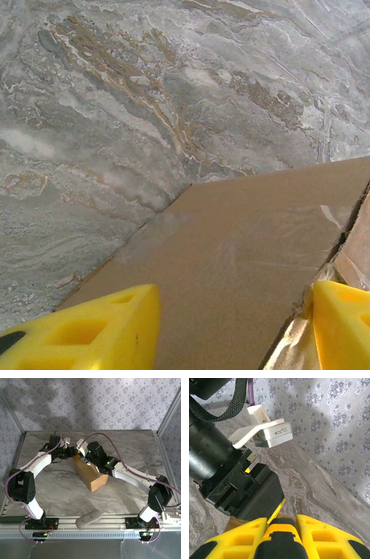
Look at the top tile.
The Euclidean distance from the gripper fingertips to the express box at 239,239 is 4.4 centimetres.
